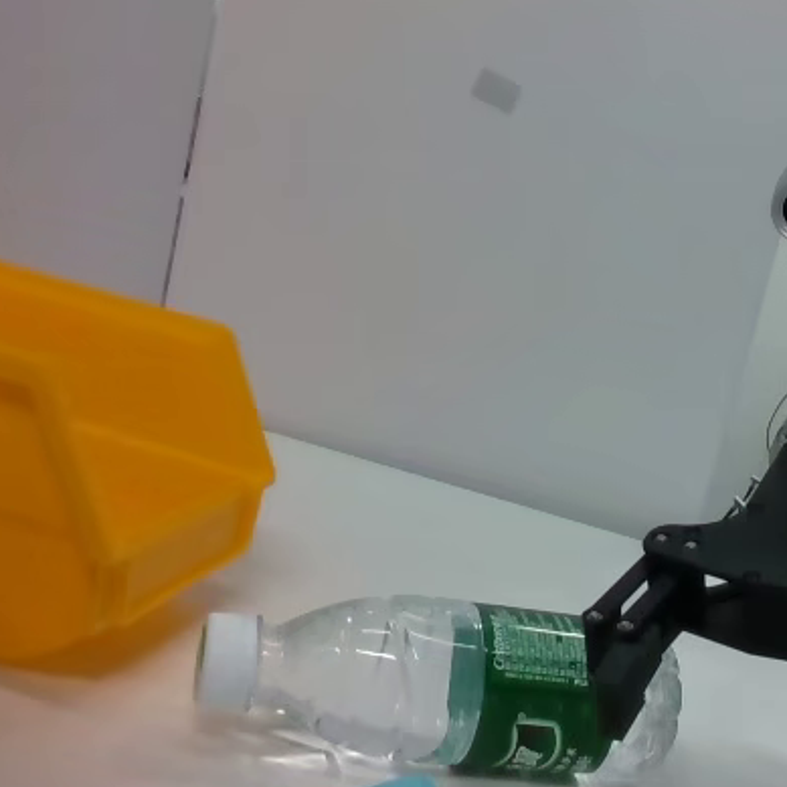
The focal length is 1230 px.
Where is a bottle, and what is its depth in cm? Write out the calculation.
Pixel: (415, 680)
Opposite edges: (199, 652), (676, 712)
Size in the image = sqrt((676 - 199)**2 + (712 - 652)**2) = 481 px
Real size ~ 17.5 cm
Depth = focal length * real size / size in the image = 1230 * 17.5 / 481 = 44.8 cm
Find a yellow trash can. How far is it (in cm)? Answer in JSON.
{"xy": [136, 413], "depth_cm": 54.8}
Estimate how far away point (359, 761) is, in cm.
44.1
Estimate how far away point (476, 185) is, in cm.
81.7
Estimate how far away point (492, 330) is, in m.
0.83
